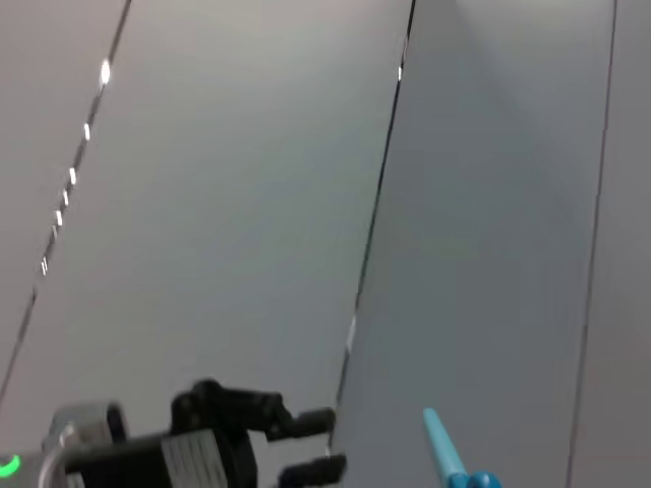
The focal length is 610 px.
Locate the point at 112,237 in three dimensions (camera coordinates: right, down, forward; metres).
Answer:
(-0.265, -0.010, 0.749)

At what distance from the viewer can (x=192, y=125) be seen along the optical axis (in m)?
0.816

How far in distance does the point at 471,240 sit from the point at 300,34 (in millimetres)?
436

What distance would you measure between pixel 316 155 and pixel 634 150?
463 millimetres

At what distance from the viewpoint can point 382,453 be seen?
704 millimetres

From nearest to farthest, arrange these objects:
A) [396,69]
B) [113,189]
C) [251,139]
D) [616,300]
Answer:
[616,300] → [113,189] → [251,139] → [396,69]

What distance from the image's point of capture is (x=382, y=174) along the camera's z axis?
91.5 cm

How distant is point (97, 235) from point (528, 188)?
49.5 cm

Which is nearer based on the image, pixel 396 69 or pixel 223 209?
pixel 223 209

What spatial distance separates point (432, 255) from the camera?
0.727 metres

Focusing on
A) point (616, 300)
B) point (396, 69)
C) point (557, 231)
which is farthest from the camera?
point (396, 69)

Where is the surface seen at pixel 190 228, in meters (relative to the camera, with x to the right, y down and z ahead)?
(-0.181, -0.022, 0.791)

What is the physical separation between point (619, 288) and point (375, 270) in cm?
39.5

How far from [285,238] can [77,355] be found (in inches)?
11.62

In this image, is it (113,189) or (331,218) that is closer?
(113,189)

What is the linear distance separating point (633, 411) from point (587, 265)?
0.126 m

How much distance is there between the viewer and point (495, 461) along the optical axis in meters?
0.547

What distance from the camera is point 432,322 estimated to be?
68.8cm

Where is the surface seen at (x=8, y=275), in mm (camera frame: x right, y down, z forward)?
(-361, 33, 694)

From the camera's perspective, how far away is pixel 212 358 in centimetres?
77.6

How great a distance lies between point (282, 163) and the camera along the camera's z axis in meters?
0.861

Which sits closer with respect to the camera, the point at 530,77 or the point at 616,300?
the point at 616,300

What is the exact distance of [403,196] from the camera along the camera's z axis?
2.746 ft
